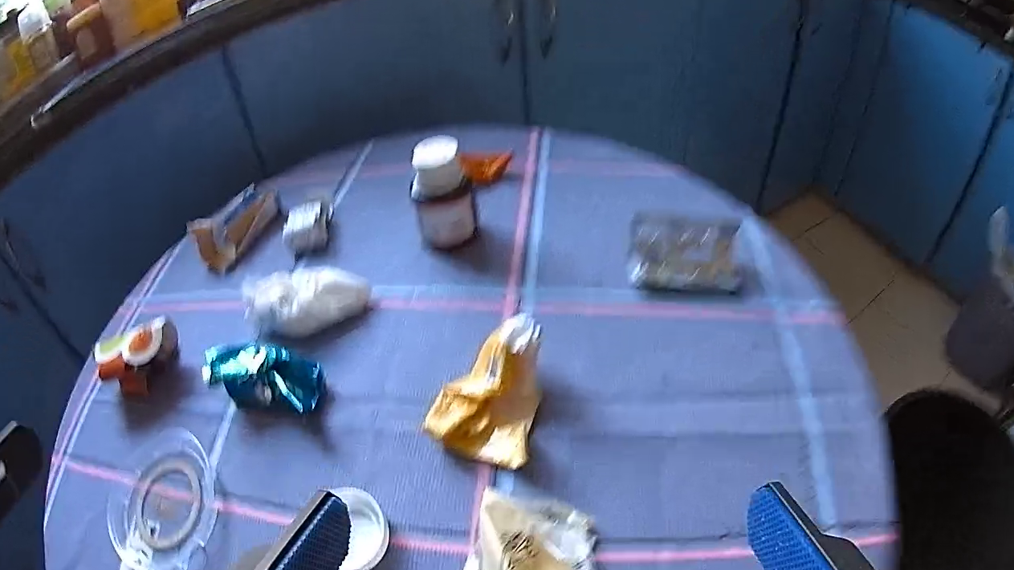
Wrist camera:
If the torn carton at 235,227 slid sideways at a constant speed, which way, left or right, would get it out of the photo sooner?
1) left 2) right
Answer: 1
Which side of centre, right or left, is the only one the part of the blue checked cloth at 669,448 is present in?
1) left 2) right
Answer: 2
